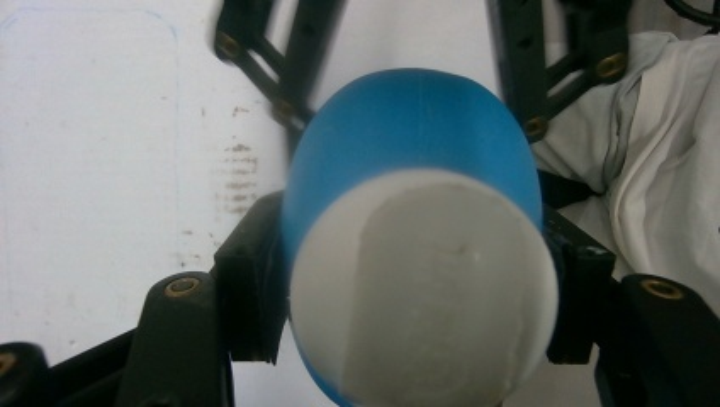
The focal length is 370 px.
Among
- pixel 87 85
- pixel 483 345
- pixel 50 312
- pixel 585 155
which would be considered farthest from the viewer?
pixel 585 155

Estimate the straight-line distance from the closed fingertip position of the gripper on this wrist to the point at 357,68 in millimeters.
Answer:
237

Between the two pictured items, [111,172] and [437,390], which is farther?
[111,172]

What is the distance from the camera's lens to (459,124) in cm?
7.3

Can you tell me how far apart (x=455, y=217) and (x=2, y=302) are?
498 millimetres

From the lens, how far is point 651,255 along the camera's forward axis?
0.386m

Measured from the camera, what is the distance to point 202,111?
13.04 inches

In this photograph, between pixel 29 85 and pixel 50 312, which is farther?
pixel 50 312

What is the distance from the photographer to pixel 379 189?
0.064 metres

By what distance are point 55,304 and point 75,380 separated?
1.313ft

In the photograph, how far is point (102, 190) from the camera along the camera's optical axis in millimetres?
348

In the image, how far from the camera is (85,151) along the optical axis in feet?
1.134

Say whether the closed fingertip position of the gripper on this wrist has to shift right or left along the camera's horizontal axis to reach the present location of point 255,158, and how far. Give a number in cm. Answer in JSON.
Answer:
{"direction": "left", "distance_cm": 10.4}

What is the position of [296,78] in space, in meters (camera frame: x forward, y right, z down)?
(0.107, -0.019, -0.036)

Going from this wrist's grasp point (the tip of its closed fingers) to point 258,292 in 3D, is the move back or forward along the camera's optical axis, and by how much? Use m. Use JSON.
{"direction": "back", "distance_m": 0.038}

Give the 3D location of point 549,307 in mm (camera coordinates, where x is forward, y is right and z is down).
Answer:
(64, 33, 18)

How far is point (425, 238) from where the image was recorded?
2.47 inches

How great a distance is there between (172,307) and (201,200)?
297 millimetres

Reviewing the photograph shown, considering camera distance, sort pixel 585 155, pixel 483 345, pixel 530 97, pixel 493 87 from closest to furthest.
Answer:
pixel 483 345
pixel 530 97
pixel 493 87
pixel 585 155

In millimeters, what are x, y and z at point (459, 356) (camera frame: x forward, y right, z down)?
(64, 17, 27)

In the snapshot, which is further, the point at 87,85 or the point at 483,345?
the point at 87,85

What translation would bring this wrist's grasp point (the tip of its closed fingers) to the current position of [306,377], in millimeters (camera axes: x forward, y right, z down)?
(235, -61, 157)

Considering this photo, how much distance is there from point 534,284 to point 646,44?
47.1 cm

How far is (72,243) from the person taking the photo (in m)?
0.357

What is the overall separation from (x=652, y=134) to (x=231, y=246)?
1.496ft

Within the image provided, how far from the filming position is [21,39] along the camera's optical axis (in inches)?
13.36
